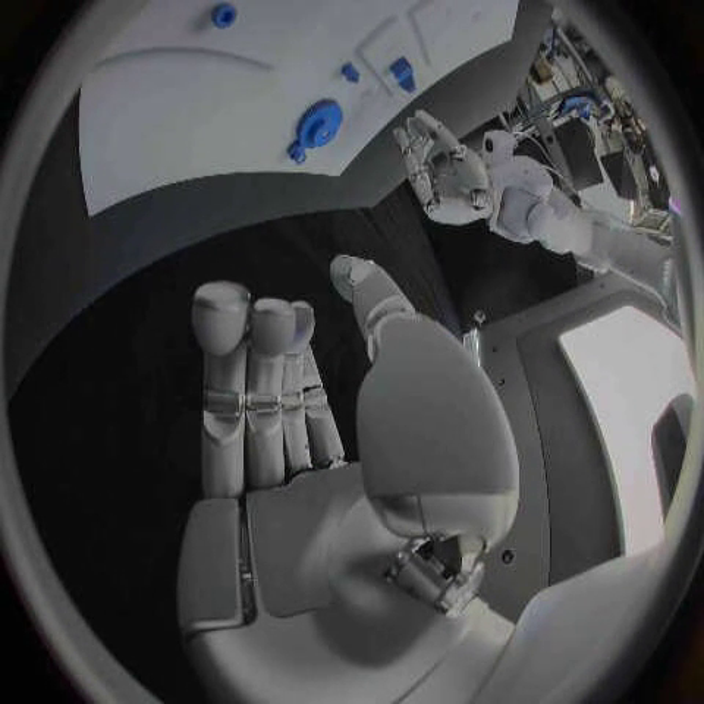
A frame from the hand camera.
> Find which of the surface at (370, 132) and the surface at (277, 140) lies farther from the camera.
the surface at (370, 132)
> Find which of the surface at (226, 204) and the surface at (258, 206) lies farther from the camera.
the surface at (258, 206)
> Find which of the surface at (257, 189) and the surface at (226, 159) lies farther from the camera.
the surface at (257, 189)
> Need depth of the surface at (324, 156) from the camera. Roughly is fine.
26 centimetres
